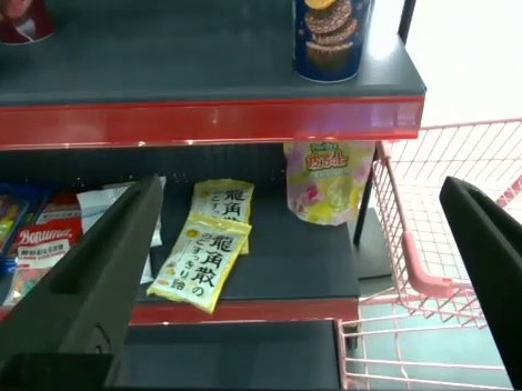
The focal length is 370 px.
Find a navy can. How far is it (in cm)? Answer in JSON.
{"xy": [331, 20], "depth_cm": 30.8}
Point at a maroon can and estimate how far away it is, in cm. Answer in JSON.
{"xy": [18, 17], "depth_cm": 40.8}
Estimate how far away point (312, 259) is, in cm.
71.6
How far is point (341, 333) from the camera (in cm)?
99.6
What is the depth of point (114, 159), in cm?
80.8
